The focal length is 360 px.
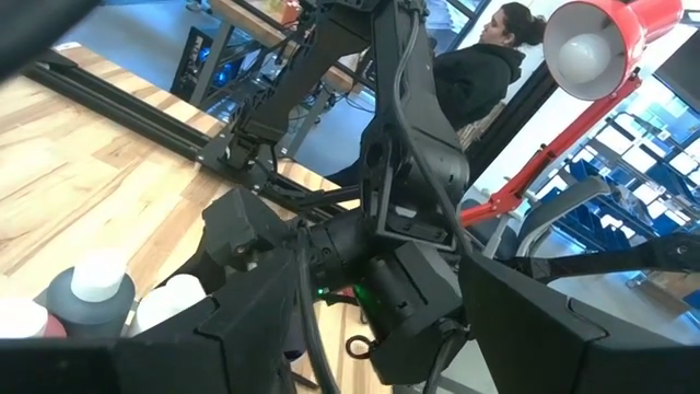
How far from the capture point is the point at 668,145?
424.4 cm

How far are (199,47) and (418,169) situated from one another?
2.545 m

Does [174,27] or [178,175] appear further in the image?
[174,27]

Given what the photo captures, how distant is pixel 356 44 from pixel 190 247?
0.348 metres

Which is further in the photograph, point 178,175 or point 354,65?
point 354,65

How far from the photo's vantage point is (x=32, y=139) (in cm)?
48.0

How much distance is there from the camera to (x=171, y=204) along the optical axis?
0.529 m

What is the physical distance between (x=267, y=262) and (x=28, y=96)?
2.201 ft

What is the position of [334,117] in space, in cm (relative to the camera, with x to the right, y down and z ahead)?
(-18.3, -83.4, 357.5)

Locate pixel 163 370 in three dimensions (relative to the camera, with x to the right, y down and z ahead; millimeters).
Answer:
(-22, 20, 40)

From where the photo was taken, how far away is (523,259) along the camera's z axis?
28.93 inches

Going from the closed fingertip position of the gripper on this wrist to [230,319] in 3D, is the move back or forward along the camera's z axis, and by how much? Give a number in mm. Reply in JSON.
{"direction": "back", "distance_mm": 47}

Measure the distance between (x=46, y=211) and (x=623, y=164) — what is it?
5534mm

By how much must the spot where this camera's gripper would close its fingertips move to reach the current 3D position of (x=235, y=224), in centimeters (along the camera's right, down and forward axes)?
(-8.0, -0.4, 10.3)

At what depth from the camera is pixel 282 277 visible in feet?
0.286

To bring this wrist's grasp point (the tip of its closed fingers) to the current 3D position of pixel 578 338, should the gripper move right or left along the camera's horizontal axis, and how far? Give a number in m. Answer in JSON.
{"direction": "right", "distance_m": 0.029}

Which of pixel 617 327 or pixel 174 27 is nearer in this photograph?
pixel 617 327

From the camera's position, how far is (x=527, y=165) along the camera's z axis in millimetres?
570

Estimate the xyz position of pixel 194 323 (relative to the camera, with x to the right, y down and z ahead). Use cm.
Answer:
(-2.7, 2.1, 6.1)

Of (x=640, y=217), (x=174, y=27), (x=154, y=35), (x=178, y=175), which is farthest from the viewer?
(x=640, y=217)

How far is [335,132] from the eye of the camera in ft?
10.781

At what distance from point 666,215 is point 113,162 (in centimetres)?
589.6

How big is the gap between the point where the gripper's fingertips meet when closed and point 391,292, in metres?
0.115

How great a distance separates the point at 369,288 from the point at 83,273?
194 millimetres

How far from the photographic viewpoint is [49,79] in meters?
0.572

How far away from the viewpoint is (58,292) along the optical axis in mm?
237

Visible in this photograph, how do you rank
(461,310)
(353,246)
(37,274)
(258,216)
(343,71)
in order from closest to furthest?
(461,310) → (258,216) → (353,246) → (37,274) → (343,71)
